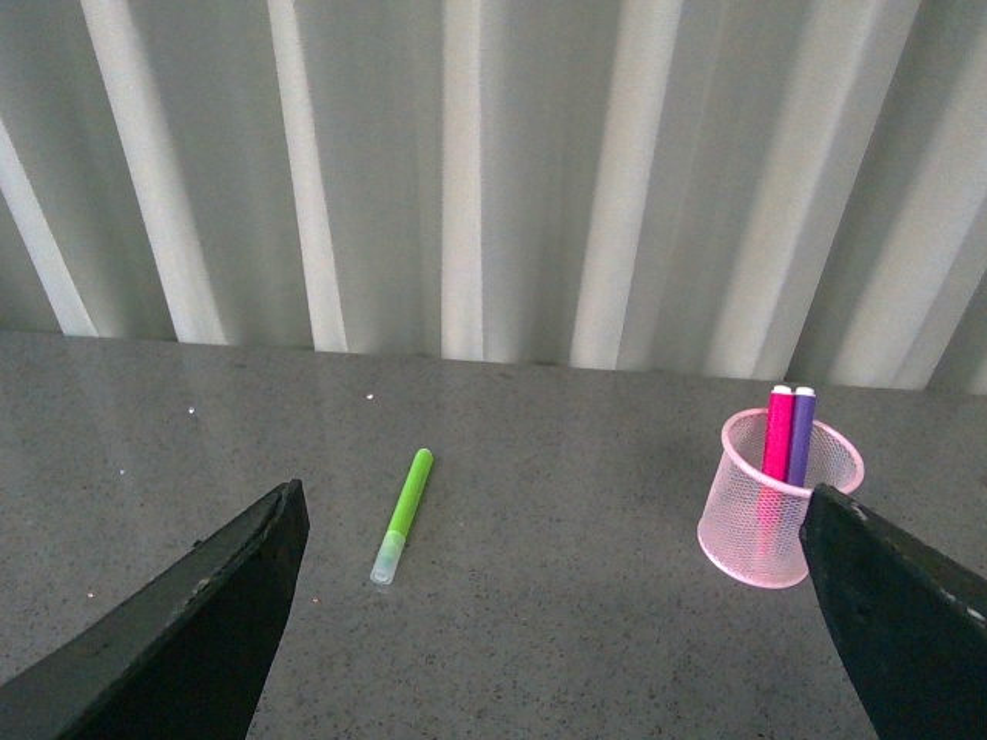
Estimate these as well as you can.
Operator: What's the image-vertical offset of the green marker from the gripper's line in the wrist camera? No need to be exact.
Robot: down by 258mm
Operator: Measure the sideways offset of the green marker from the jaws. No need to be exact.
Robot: left by 82mm
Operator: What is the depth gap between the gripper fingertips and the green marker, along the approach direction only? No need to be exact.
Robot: 240mm
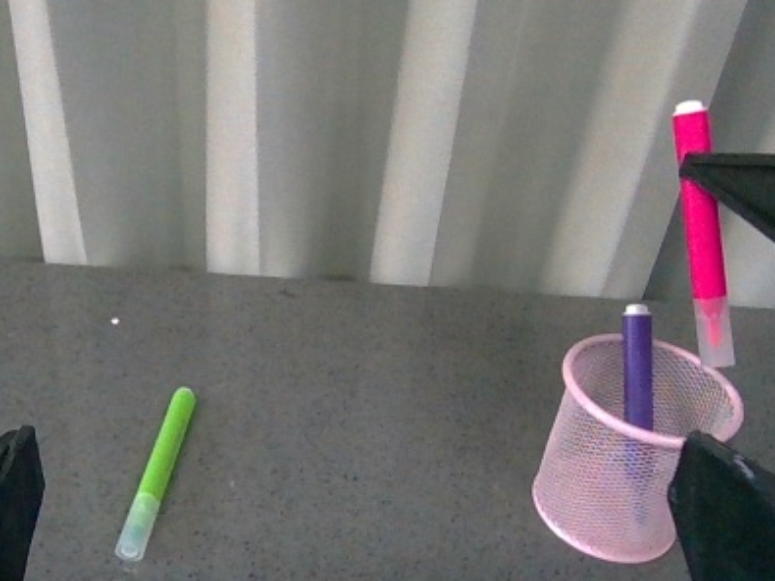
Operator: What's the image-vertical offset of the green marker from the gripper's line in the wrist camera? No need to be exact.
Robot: down by 257mm
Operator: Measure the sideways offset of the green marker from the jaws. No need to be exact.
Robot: left by 85mm
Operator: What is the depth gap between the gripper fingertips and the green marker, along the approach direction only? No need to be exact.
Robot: 241mm
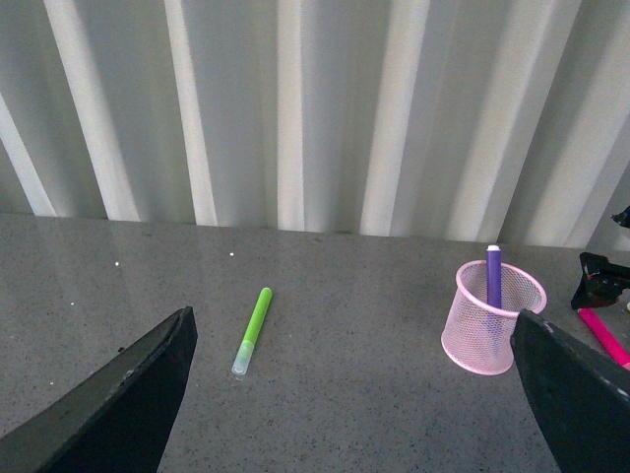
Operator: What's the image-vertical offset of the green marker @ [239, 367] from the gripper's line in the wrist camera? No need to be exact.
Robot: down by 258mm
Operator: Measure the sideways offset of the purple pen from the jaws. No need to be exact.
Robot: right by 190mm
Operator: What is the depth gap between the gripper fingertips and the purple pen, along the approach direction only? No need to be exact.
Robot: 291mm
